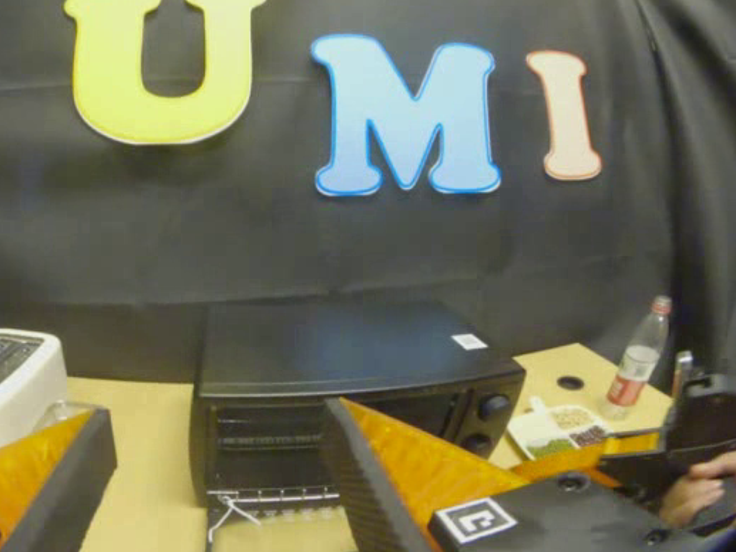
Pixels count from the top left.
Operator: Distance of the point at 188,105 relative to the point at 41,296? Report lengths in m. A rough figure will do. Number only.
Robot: 0.43
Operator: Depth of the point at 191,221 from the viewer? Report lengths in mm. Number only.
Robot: 651
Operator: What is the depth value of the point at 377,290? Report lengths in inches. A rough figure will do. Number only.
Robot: 32
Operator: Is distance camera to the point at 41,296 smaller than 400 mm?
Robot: no
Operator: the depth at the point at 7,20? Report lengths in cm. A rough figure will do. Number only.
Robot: 44
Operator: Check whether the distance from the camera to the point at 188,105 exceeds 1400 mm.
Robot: no
